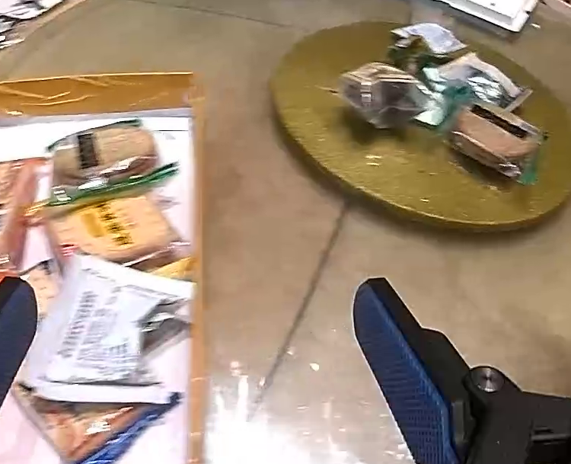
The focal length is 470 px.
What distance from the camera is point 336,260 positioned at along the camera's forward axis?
1.087 feet

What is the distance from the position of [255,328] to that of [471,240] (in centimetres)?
18.2

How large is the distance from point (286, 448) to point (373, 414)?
54 millimetres

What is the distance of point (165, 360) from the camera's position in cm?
22.8

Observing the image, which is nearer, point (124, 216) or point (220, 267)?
point (124, 216)

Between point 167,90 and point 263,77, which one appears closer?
point 167,90

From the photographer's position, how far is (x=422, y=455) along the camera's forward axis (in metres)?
0.08

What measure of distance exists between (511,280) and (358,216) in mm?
132

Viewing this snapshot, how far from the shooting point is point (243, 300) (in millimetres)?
304

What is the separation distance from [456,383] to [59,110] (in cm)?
35.9

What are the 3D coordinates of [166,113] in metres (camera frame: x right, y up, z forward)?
(-0.094, 0.094, 0.357)

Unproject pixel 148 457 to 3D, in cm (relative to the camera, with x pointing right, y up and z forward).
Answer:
(-5.8, -10.8, 19.7)

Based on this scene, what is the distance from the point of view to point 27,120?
1.117 feet

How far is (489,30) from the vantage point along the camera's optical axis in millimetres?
591

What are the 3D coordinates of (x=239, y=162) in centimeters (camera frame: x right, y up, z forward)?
(-3.8, 5.7, 38.6)

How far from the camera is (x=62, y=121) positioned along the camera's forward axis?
0.35 m

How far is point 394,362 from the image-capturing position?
10.1 cm

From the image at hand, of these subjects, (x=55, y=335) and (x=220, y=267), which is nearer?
(x=55, y=335)

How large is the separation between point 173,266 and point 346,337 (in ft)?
0.39

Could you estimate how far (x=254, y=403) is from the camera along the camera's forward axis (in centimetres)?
26.0

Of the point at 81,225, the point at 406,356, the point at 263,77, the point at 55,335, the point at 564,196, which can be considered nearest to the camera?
the point at 406,356

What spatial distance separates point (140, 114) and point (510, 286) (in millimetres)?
319

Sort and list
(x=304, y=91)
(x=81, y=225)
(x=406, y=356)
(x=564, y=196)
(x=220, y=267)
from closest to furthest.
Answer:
(x=406, y=356)
(x=81, y=225)
(x=220, y=267)
(x=564, y=196)
(x=304, y=91)
